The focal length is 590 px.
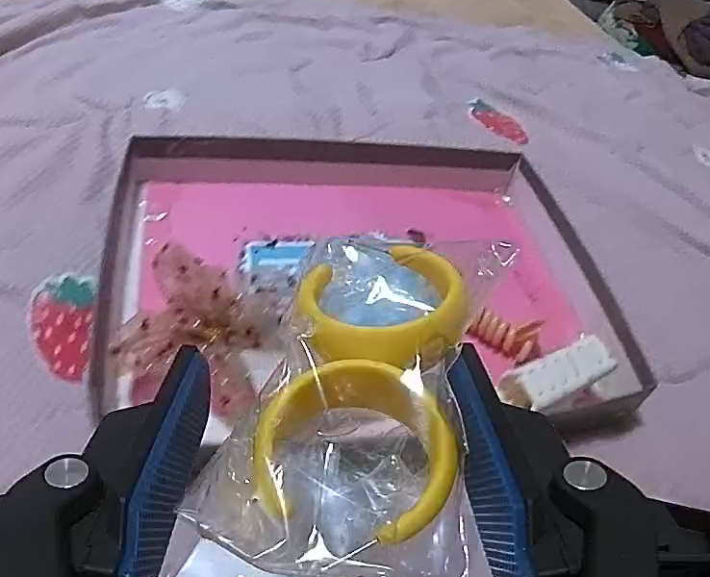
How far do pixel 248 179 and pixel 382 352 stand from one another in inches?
12.88

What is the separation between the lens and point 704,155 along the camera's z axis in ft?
1.952

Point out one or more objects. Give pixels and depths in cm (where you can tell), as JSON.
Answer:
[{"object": "sequinned bow", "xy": [194, 318], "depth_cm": 29.7}, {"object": "white clip", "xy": [560, 371], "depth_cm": 30.8}, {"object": "shallow box", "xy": [324, 160], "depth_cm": 42.0}, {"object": "orange spiral tie", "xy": [507, 338]}]

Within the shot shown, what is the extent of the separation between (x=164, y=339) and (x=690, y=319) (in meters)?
0.374

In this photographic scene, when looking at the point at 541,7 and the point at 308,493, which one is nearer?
the point at 308,493

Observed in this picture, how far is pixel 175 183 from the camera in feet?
1.316

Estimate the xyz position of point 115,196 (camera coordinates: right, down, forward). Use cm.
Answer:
(-14.4, -5.3, 33.4)

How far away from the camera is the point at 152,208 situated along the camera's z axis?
38.1 centimetres

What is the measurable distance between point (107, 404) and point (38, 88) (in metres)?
0.311

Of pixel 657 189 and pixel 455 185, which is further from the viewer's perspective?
pixel 657 189

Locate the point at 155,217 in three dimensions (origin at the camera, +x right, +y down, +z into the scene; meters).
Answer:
(-0.132, -0.045, 0.376)

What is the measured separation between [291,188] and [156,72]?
18.4 cm

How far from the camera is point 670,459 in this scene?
32.4 cm

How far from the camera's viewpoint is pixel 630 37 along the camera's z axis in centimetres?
145.6

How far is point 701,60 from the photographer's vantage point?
1.368 metres

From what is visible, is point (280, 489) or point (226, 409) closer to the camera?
point (280, 489)

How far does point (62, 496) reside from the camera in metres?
0.070

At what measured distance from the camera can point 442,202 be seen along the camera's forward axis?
17.59 inches
